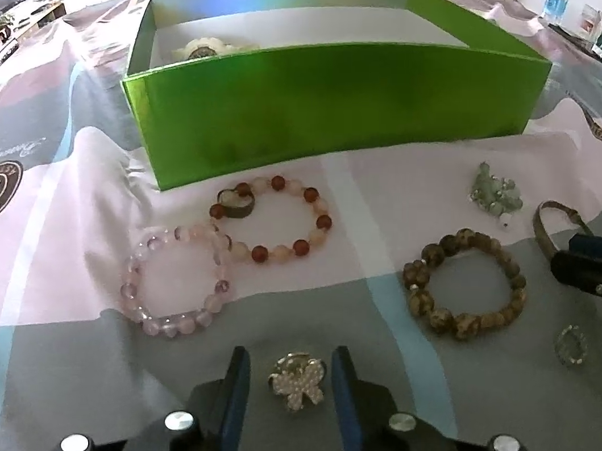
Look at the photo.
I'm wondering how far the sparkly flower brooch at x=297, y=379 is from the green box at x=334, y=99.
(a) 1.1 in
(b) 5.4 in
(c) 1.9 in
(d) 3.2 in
(b) 5.4 in
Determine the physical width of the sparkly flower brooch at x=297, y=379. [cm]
2.1 cm.
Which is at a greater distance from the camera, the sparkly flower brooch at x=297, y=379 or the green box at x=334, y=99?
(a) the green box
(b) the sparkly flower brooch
(a) the green box
